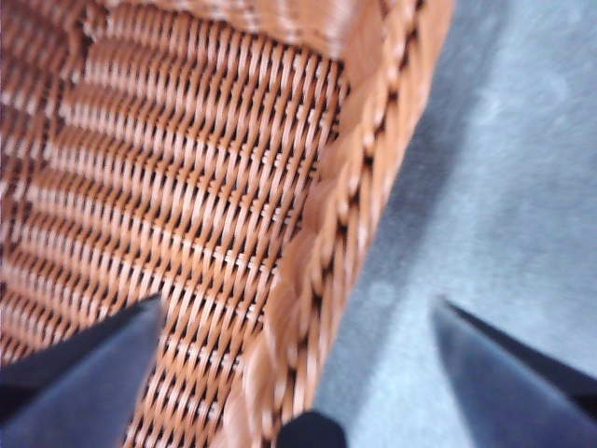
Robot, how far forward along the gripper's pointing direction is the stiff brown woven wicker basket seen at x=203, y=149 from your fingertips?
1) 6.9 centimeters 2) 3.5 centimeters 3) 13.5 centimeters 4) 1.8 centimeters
1
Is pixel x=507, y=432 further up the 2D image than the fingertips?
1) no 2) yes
1
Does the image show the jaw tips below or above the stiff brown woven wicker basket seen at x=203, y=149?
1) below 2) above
1
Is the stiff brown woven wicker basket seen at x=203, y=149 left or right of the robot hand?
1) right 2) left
2
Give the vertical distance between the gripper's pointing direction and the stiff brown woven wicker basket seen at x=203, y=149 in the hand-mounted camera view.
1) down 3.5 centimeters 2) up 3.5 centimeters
2
